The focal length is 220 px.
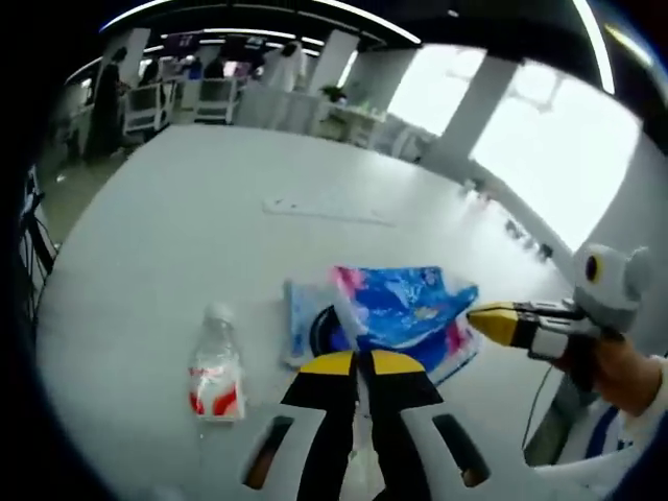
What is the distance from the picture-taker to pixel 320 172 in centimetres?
59.4

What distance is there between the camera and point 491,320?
15.8cm

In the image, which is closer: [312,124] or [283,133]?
[283,133]

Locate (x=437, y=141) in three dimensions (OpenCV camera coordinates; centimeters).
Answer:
(115.5, -161.4, 266.0)

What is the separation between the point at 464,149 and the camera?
239.4 centimetres

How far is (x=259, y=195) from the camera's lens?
41.3 centimetres

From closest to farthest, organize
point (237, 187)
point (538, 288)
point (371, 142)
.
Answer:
point (237, 187) < point (538, 288) < point (371, 142)

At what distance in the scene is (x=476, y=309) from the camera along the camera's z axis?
18.1cm

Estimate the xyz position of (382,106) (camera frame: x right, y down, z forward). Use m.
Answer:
(0.527, -2.907, 3.586)

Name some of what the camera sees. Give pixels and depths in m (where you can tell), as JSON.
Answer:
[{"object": "white table", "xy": [177, 240], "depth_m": 0.259}, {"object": "blue packet", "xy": [402, 305], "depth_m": 0.163}, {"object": "small clear water bottle", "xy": [216, 373]}, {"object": "paler printed packet", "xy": [301, 313], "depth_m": 0.249}, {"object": "long white power strip", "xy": [329, 212], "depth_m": 0.458}]

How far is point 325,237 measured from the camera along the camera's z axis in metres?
0.393

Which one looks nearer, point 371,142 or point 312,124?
point 312,124

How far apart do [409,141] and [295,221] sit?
2.866 m

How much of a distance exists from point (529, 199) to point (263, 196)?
265.9 centimetres

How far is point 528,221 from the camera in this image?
188.2cm

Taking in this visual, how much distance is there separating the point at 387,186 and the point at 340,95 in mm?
2948

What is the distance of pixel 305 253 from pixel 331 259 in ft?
0.144

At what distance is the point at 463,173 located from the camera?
243.8cm
